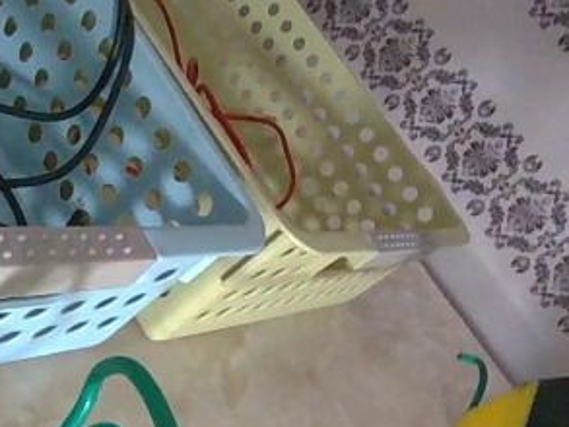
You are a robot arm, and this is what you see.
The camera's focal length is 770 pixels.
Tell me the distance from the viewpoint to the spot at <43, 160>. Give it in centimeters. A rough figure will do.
30 centimeters
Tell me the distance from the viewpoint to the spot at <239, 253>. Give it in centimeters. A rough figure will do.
23 centimeters
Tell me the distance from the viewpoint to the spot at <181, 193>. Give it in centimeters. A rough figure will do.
26 centimeters
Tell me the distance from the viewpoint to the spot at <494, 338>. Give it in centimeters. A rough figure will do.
66 centimeters
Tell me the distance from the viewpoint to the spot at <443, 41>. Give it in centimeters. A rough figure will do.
68 centimeters
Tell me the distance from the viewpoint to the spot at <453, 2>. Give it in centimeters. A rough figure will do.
67 centimeters
